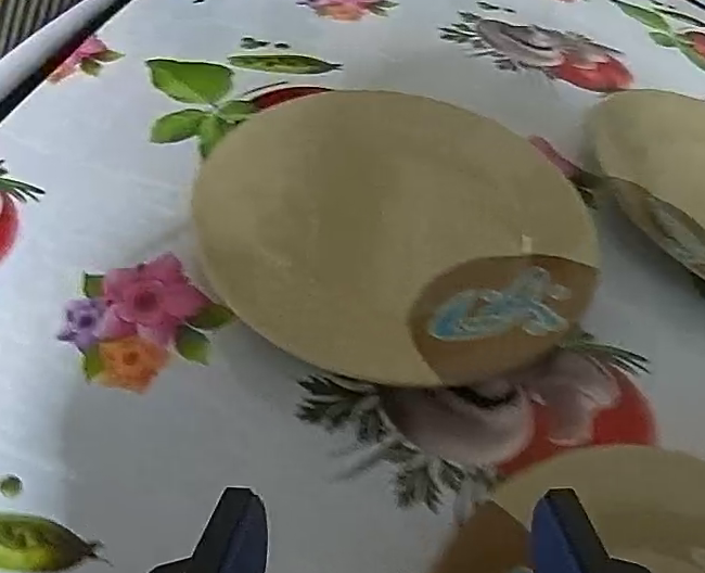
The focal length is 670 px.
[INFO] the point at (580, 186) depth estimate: 29.2 centimeters
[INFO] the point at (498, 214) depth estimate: 25.7 centimeters
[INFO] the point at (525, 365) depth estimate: 22.4 centimeters
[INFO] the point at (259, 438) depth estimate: 19.6 centimeters
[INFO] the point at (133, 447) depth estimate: 18.9 centimeters
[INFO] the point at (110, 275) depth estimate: 22.9 centimeters
